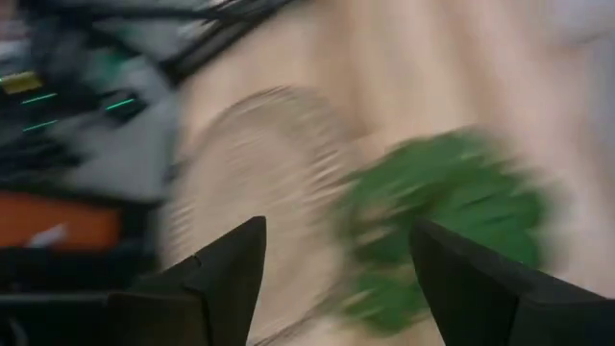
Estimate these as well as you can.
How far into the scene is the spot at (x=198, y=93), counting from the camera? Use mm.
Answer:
620 mm.
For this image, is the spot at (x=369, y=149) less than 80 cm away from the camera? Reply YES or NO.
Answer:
YES.
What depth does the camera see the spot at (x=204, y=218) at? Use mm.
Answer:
501 mm.
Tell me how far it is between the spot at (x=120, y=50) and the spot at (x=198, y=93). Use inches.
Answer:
6.1 in.
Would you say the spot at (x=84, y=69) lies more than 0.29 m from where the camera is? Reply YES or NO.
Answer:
YES.
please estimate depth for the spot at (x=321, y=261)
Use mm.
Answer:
364 mm.
